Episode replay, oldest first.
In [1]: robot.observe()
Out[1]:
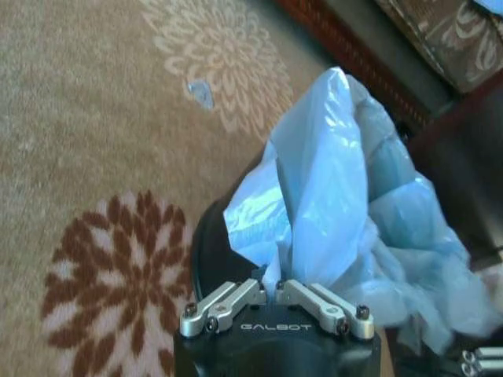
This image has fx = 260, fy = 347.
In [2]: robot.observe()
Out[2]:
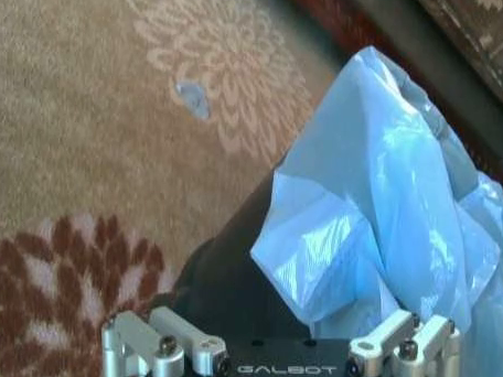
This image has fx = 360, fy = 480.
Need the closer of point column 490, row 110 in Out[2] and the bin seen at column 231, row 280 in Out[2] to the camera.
the bin seen at column 231, row 280 in Out[2]
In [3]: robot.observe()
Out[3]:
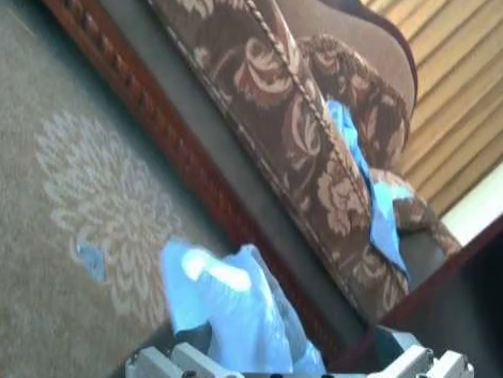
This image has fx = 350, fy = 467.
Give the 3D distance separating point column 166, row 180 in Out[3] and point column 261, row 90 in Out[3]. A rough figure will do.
381 millimetres
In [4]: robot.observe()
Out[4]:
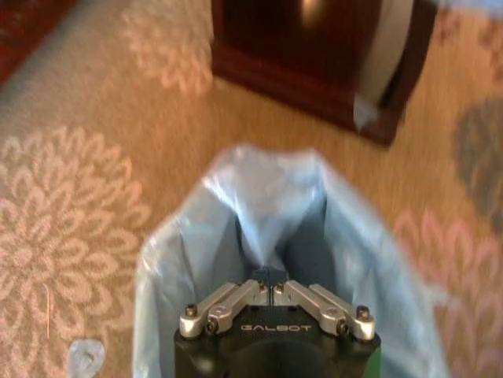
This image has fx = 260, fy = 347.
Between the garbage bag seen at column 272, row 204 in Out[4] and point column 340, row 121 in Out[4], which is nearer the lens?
the garbage bag seen at column 272, row 204 in Out[4]
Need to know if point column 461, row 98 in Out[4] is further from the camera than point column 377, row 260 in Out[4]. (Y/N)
Y
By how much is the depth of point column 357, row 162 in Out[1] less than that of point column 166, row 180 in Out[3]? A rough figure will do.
840 millimetres
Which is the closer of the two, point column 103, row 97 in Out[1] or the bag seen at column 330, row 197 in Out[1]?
the bag seen at column 330, row 197 in Out[1]
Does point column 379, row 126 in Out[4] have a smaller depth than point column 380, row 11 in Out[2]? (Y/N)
Y
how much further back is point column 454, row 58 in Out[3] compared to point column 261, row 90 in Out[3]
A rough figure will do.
1784 millimetres
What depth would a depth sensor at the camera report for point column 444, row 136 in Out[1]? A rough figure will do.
624 millimetres
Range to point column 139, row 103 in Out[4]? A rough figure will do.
598 millimetres
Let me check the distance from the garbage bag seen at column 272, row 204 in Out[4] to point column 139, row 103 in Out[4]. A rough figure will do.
482 millimetres
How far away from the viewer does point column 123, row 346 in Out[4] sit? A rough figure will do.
414 millimetres
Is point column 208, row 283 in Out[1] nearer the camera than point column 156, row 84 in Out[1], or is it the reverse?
point column 208, row 283 in Out[1]
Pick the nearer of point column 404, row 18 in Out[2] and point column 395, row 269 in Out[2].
point column 395, row 269 in Out[2]
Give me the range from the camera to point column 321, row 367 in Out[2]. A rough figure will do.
122 millimetres
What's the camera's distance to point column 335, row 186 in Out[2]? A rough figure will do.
229 millimetres
